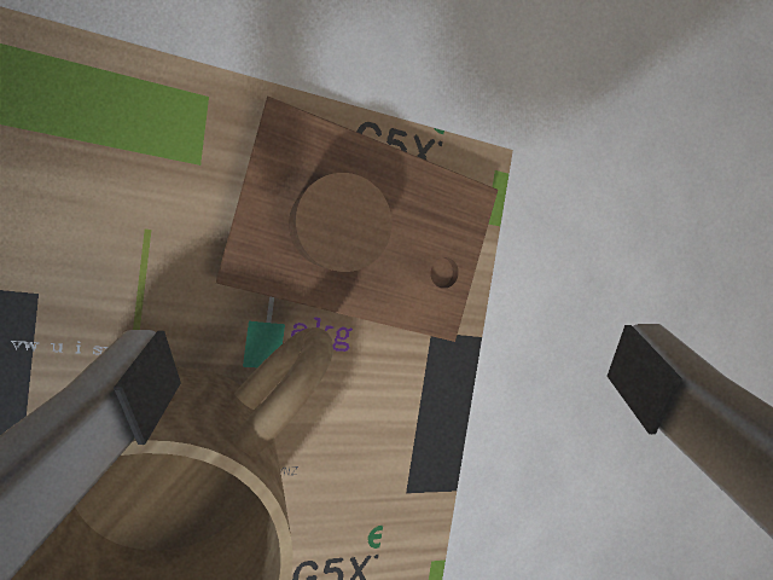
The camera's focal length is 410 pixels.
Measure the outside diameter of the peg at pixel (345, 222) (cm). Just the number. 3.2
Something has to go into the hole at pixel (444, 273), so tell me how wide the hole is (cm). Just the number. 1.3
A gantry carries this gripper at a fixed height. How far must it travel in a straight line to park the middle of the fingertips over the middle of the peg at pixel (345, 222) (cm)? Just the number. 3.1
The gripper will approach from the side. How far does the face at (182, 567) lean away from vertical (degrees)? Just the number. 1
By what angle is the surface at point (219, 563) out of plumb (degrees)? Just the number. 1
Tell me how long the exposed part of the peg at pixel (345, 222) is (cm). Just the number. 2.3
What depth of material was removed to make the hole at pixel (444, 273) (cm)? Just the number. 0.5
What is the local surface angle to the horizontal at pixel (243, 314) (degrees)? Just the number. 0
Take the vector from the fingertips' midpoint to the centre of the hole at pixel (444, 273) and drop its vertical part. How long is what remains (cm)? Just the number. 5.1
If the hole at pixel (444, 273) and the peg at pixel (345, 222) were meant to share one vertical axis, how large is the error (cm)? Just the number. 5.2
